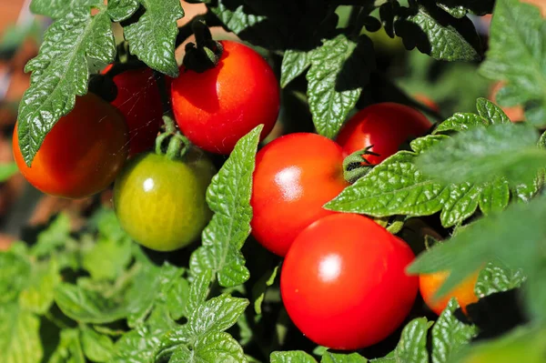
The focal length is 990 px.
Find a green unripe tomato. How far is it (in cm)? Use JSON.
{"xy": [164, 199], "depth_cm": 32.6}
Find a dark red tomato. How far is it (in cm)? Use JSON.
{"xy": [348, 281], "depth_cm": 27.9}
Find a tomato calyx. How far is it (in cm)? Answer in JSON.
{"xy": [202, 49], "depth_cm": 31.5}
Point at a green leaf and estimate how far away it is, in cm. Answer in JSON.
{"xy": [229, 216], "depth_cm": 31.2}
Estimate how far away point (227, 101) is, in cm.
31.6
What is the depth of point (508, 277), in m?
0.27
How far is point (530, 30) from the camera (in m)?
0.23
